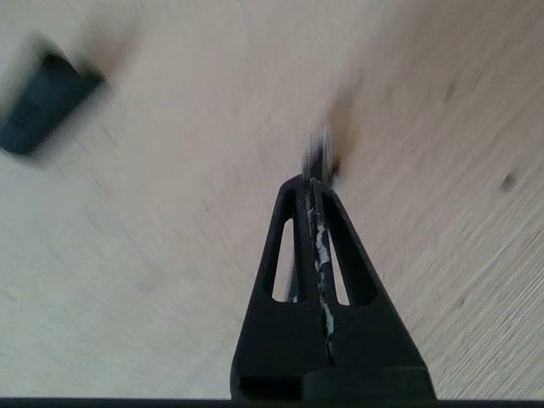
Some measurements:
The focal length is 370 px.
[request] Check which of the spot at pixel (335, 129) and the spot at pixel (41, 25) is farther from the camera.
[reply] the spot at pixel (41, 25)
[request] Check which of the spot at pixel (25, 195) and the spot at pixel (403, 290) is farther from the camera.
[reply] the spot at pixel (25, 195)
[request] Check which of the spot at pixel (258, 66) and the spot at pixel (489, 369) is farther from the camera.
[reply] the spot at pixel (258, 66)
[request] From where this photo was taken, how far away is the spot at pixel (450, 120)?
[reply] 0.160 meters
